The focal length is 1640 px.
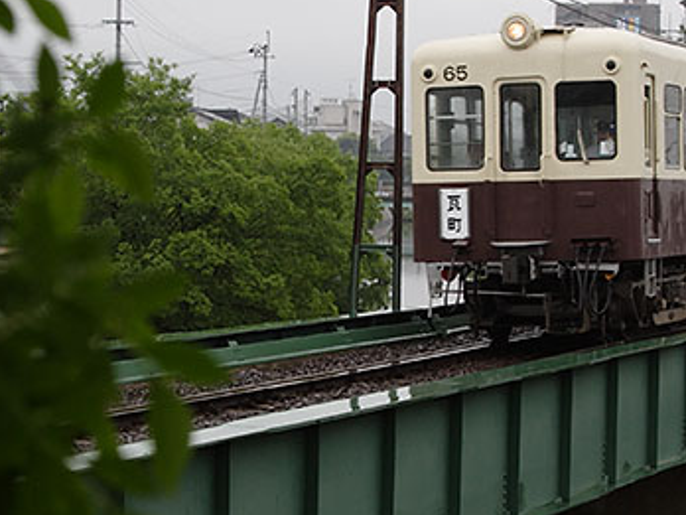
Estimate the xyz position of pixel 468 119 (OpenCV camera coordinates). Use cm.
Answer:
(140, -155, 1847)

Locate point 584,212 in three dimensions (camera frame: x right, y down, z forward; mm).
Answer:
(2601, -488, 17757)

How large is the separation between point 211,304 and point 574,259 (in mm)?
23440

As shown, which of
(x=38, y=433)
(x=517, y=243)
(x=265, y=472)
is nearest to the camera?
(x=38, y=433)

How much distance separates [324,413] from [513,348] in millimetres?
7987

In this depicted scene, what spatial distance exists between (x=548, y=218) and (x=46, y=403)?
53.8 feet

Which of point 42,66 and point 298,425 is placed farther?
point 298,425

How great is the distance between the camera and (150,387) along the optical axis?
6.13 ft

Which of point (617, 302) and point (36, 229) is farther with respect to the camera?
point (617, 302)

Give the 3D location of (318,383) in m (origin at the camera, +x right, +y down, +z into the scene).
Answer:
(-0.23, 1.16, 15.07)

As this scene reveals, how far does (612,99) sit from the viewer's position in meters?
17.6

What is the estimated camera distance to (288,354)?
703 inches

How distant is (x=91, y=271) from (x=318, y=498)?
9500 mm

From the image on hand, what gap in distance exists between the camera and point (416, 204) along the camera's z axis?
61.8 ft

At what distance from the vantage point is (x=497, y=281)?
18474 mm

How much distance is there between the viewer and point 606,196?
17.6m

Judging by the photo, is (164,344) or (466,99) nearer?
(164,344)

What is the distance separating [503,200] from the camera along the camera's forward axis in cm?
1822

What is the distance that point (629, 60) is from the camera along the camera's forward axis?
17419 millimetres

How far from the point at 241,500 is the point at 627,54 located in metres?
8.70

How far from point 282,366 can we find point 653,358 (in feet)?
13.1

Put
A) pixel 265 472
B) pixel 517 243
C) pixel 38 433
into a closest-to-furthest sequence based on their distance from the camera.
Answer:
pixel 38 433 < pixel 265 472 < pixel 517 243

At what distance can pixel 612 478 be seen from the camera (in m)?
16.7
